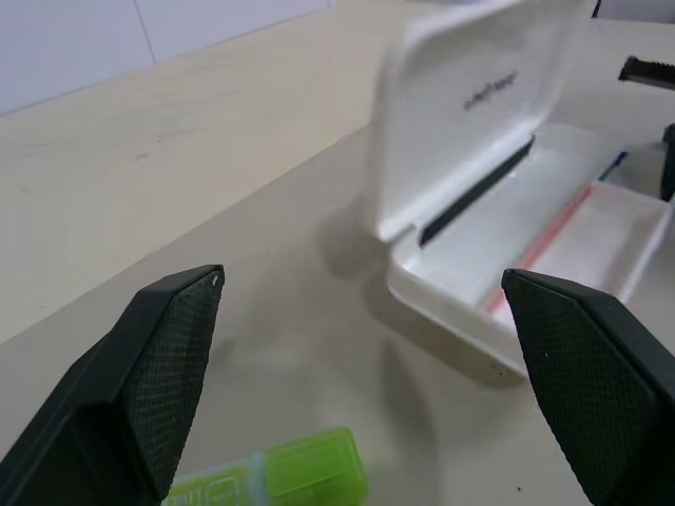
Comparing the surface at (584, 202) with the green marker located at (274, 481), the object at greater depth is the surface at (584, 202).
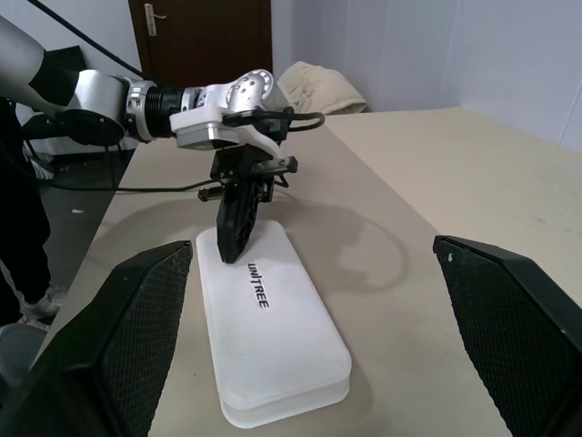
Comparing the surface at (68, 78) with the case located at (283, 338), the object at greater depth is the surface at (68, 78).
